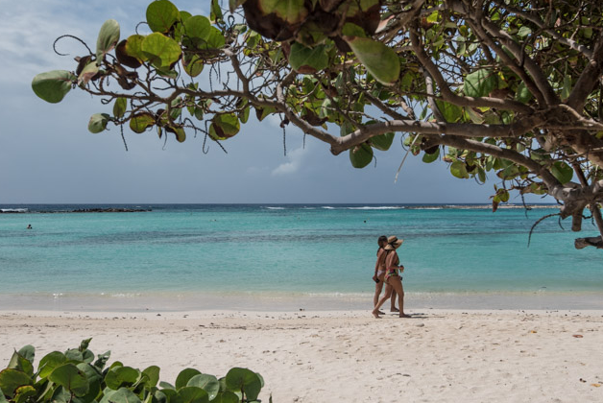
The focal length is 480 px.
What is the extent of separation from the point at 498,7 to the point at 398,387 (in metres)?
3.60

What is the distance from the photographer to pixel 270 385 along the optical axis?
450 cm

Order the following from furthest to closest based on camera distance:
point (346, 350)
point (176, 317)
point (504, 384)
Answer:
point (176, 317)
point (346, 350)
point (504, 384)

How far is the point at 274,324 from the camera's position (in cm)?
832

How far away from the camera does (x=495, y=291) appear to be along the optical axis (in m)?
12.5

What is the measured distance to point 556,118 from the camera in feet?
4.58

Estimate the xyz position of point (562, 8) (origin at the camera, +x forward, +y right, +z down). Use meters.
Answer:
(1.89, 1.02, -0.76)

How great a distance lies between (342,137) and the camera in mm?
1376

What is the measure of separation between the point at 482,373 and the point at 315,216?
54.0 meters

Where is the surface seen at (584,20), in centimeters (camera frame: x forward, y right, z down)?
(171, 100, -64)

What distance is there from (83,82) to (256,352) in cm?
519

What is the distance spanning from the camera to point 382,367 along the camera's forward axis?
499 centimetres

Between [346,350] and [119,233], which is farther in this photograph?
[119,233]

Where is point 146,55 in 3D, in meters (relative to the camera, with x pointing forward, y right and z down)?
(0.92, -0.30, -0.28)

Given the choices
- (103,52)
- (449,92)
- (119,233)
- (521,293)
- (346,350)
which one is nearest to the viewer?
(103,52)

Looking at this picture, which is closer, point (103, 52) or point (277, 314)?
point (103, 52)

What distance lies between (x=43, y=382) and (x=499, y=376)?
14.9 feet

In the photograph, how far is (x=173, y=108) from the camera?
1.51 metres

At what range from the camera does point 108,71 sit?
1.03 meters

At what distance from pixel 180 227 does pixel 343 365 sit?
3482 centimetres

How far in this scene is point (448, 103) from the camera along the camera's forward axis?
1.48 m

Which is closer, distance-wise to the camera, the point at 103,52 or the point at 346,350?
the point at 103,52

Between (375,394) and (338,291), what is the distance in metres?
8.48
